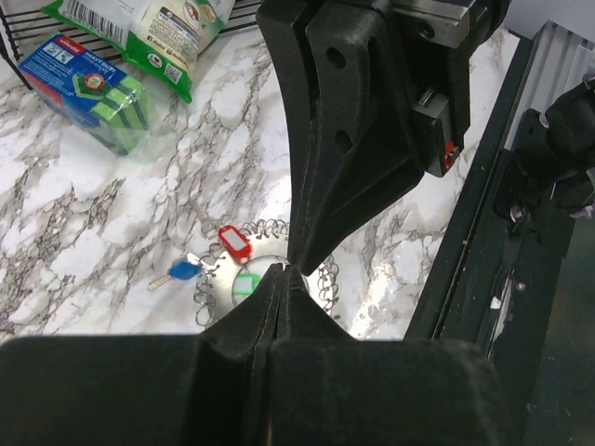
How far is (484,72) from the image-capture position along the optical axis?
0.58 m

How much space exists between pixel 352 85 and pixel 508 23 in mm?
729

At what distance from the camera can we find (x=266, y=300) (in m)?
0.10

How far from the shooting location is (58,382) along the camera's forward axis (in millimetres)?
31

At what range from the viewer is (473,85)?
0.57 m

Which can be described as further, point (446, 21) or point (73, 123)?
point (73, 123)

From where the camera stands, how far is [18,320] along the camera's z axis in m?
0.36

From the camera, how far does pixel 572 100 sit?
1.336ft

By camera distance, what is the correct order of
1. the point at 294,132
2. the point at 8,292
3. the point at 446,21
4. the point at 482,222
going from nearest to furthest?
the point at 446,21, the point at 294,132, the point at 8,292, the point at 482,222

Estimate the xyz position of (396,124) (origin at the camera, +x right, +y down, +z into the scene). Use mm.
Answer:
(39, -42, 147)

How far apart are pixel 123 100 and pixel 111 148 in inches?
2.66

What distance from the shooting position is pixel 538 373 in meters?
0.42

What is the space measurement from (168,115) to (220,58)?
0.388 feet

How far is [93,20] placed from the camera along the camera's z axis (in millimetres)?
411

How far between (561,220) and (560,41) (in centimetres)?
34.8

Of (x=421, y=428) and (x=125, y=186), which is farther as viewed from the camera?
(x=125, y=186)

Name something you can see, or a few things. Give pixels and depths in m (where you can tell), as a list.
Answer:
- green-tagged key (244, 282): 0.410 m
- keyring (206, 301)
- red-tagged key (234, 243): 0.423 m

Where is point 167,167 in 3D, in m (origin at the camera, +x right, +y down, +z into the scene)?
(-0.161, -0.073, 0.442)
